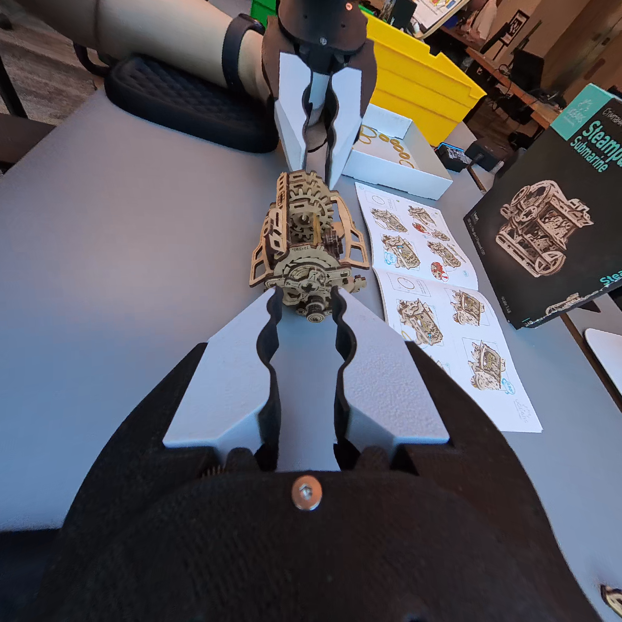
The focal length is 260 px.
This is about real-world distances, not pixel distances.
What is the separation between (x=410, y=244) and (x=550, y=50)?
295.14 inches

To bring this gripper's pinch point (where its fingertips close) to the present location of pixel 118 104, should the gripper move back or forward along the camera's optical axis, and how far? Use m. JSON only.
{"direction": "forward", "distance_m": 0.116}

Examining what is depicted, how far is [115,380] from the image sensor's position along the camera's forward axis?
0.145 metres

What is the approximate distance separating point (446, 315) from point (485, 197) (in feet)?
0.742

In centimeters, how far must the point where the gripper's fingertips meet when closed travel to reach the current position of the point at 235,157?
22.5

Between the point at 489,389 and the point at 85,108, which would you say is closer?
the point at 489,389

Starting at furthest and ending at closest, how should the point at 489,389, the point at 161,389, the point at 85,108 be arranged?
the point at 85,108 > the point at 489,389 > the point at 161,389

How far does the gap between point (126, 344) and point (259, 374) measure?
0.397 ft

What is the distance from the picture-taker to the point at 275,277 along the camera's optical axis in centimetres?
15.8

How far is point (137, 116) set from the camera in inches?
10.72

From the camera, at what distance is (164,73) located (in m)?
0.304

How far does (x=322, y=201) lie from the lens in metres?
0.176

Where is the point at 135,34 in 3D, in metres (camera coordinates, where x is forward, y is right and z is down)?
(0.286, -0.192, -0.303)

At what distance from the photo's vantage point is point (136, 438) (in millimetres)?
64

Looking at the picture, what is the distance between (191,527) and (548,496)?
0.269 metres

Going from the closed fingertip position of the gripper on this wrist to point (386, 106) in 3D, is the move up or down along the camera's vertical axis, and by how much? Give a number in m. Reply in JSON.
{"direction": "up", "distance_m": 0.347}

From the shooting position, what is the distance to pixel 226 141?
11.56 inches

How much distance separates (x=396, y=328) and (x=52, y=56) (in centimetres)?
241.1

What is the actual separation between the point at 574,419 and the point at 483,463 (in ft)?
0.964

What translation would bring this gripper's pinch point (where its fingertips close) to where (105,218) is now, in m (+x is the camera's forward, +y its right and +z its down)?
(0.043, -0.153, -0.056)

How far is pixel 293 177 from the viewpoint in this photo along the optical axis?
0.595 feet

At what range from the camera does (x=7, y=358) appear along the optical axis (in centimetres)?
13.4

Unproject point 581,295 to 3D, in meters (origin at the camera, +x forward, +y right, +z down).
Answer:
(0.237, 0.247, -0.014)

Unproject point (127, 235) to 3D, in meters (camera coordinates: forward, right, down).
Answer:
(0.196, -0.137, -0.057)

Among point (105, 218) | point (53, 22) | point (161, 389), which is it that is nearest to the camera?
point (161, 389)

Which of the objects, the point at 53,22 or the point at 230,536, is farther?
the point at 53,22

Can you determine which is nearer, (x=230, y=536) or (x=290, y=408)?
(x=230, y=536)
